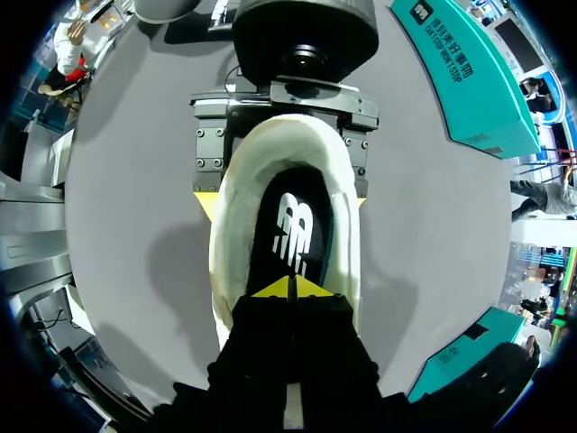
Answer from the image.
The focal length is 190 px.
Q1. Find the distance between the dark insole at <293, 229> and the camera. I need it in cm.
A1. Seen from the camera, the dark insole at <293, 229> lies at a depth of 13.5 centimeters.

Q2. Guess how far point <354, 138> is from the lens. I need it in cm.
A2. The depth of point <354, 138> is 12.8 centimeters.

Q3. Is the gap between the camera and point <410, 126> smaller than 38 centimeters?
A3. Yes

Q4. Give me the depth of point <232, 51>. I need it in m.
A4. Measured from the camera, point <232, 51> is 0.170 meters away.

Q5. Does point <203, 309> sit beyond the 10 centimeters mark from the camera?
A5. Yes

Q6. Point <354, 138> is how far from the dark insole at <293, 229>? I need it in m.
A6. The straight-line distance between the dark insole at <293, 229> and point <354, 138> is 0.080 meters.

